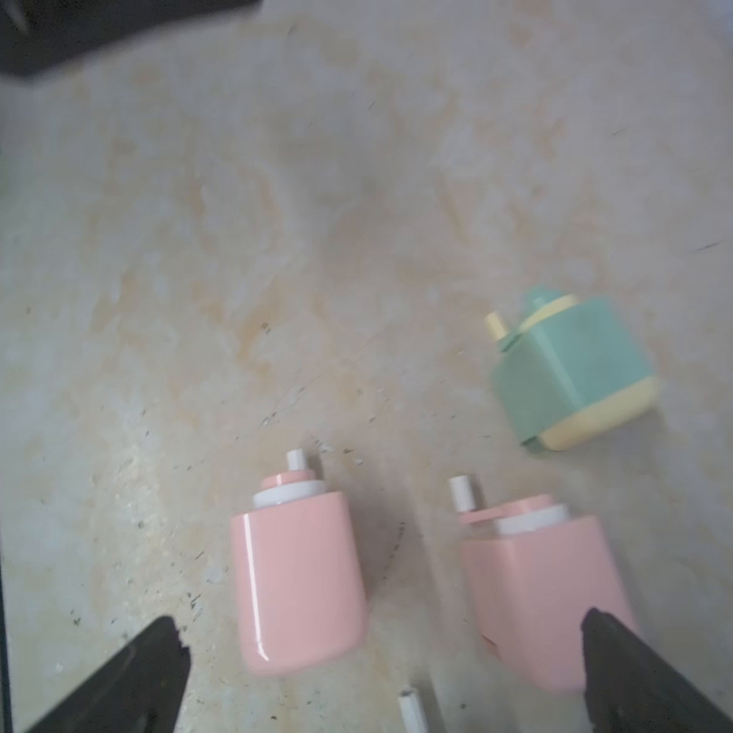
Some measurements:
Looking at the image, does the pink pencil sharpener at (x=295, y=558) sit to the right of the end effector? Yes or no? no
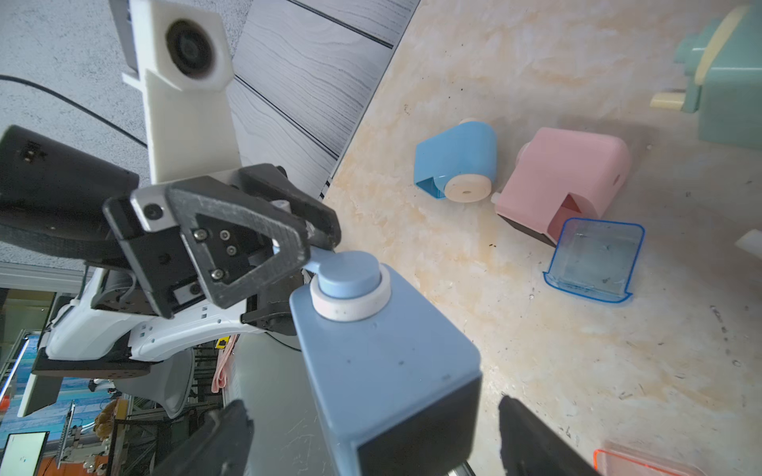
Looking at the image, does the pink sharpener at (x=572, y=167) sit to the right of the end effector? Yes or no? yes
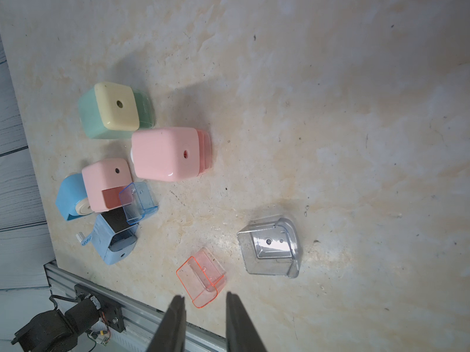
Looking at the image, does the small pink sharpener at (x=170, y=152) sit to the right of the end effector? Yes or no? no
